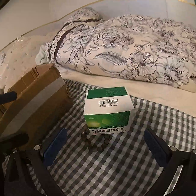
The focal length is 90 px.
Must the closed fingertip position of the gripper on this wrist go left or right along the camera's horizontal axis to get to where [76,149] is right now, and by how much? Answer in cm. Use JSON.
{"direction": "left", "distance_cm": 6.6}

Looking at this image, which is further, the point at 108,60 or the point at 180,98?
the point at 108,60

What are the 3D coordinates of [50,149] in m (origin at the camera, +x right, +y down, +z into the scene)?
(-0.045, 0.047, 0.069)

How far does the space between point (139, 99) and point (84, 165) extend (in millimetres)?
228

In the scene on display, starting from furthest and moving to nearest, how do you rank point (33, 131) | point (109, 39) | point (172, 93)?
1. point (109, 39)
2. point (172, 93)
3. point (33, 131)

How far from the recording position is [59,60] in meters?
0.464

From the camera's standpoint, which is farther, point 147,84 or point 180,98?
point 147,84

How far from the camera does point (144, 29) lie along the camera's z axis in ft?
1.102

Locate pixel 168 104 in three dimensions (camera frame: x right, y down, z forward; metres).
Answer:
(0.204, 0.018, 0.213)

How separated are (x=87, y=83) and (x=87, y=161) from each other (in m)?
0.289

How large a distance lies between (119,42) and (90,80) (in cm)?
19.6

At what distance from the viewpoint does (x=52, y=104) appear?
0.799ft

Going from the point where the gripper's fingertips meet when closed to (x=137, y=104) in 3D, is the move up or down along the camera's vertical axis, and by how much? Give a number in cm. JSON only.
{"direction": "up", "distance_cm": 2.4}

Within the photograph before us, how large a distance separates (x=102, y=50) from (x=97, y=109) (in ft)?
0.858

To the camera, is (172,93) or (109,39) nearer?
(172,93)

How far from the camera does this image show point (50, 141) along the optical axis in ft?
0.253

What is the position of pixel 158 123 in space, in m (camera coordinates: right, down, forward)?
(0.146, 0.063, 0.186)

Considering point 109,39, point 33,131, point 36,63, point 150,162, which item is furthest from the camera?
point 36,63

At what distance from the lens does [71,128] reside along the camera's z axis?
0.248 meters

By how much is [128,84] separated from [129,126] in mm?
183

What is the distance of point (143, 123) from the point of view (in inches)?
7.97

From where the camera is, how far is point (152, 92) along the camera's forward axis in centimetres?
26.8

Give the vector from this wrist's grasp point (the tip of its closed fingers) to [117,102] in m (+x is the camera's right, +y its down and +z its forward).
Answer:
(0.024, -0.032, 0.041)

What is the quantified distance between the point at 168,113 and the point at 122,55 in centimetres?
24.4

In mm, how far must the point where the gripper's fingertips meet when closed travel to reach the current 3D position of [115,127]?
64

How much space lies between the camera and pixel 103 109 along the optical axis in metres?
0.163

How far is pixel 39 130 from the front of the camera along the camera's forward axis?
8.66 inches
